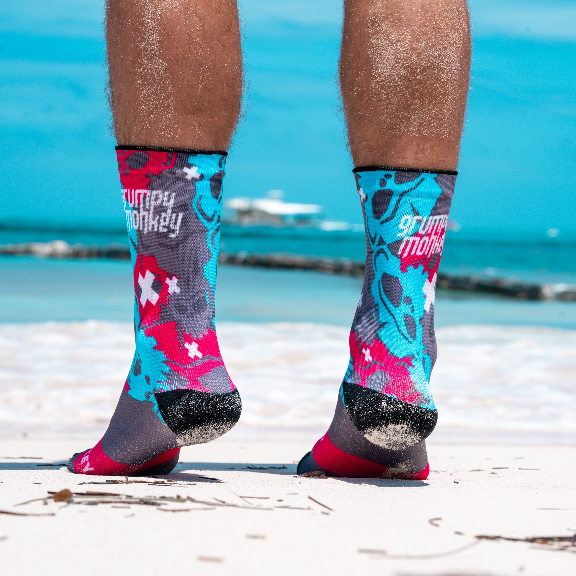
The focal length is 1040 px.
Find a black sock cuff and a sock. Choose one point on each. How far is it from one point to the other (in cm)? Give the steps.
Black sock cuff: pixel (168, 150), depth: about 84.6 cm
Sock: pixel (169, 314), depth: about 86.4 cm
Offset across the image: about 13.4 cm
Depth offset = 86.4 - 84.6 = 1.8 cm
Distance = sqrt(offset across the image^2 + depth offset^2) = sqrt(13.4^2 + 1.8^2) = 13.5 cm
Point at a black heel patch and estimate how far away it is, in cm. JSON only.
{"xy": [387, 417], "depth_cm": 83.2}
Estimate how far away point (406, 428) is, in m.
0.831
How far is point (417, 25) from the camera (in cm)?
87.0
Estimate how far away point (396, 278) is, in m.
0.865
